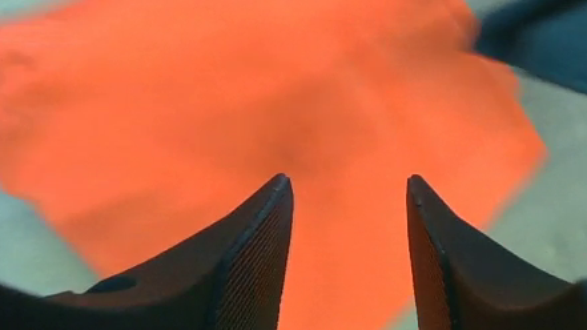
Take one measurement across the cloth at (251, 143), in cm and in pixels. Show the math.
Physical size ≈ 23.6 cm
Edge pixels: (77, 250), (469, 11)
Apparent size = √((469 − 77)² + (250 − 11)²) = 459 px
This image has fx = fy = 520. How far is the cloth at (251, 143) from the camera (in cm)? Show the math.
Depth = focal length × physical size / apparent size = 520 × 23.6 / 459 = 26.7 cm
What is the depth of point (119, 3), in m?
0.22
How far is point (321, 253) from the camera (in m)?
0.27
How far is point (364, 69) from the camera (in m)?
0.28
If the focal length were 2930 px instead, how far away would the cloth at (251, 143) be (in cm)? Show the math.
Depth = focal length × physical size / apparent size = 2930 × 23.6 / 459 = 150.6 cm
